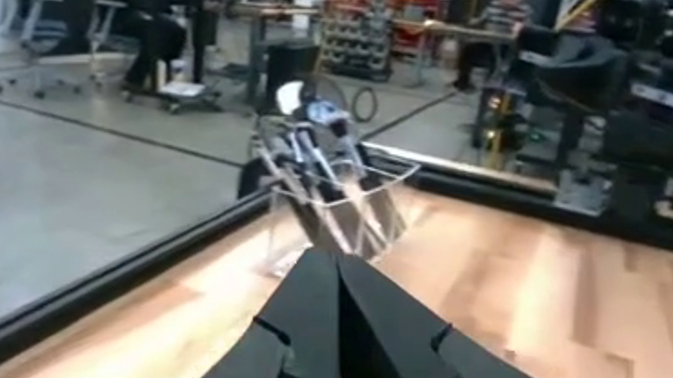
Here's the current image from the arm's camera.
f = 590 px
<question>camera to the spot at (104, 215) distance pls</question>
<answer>~85.0 inches</answer>
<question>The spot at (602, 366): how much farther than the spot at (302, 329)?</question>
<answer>~11.9 inches</answer>
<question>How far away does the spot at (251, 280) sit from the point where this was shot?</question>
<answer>~16.2 inches</answer>
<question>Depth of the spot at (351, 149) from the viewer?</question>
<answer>~20.5 inches</answer>
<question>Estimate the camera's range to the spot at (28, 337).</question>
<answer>~13.0 inches</answer>
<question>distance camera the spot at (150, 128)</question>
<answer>~120.8 inches</answer>
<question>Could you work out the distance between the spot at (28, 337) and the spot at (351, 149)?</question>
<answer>~11.7 inches</answer>
